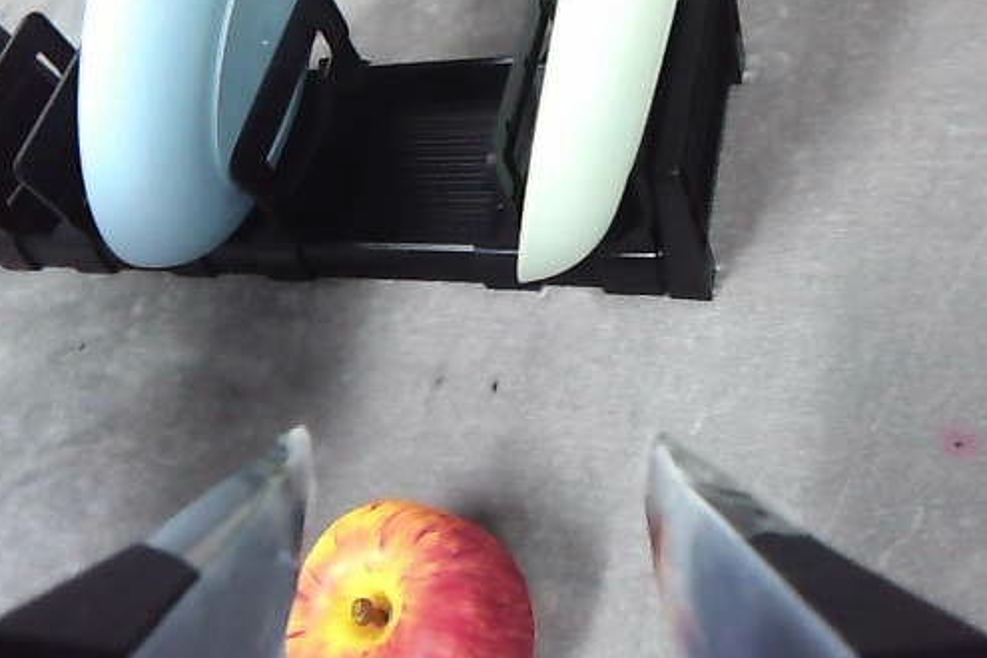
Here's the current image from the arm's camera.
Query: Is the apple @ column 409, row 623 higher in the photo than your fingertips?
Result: no
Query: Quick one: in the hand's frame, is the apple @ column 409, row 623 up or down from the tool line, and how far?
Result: 10cm down
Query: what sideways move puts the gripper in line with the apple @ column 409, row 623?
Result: 2cm left
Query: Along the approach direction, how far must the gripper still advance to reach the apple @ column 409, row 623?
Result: around 8cm
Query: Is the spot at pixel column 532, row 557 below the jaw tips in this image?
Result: yes
